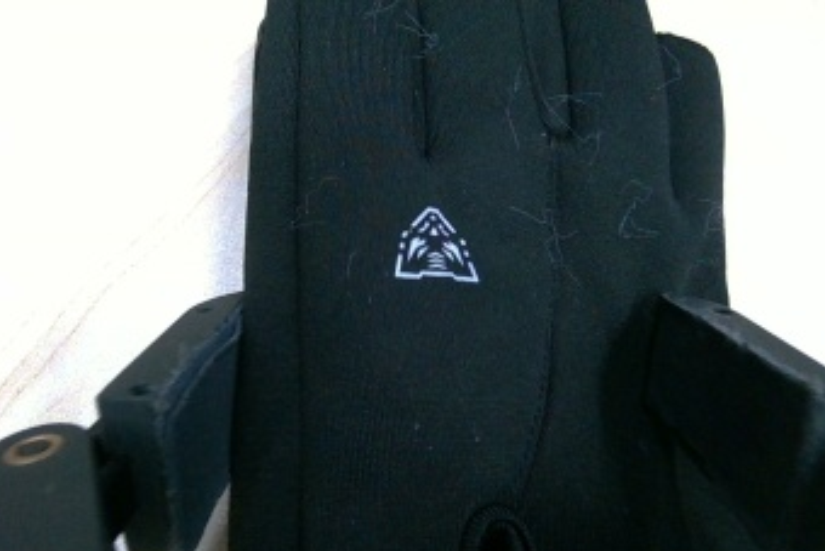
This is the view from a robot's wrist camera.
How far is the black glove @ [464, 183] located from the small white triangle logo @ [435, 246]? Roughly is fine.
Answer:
13 mm
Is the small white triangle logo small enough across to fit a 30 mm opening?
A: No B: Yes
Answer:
B: Yes
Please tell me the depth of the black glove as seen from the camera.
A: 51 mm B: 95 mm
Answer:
B: 95 mm
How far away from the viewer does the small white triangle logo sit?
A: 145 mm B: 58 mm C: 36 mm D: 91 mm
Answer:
D: 91 mm
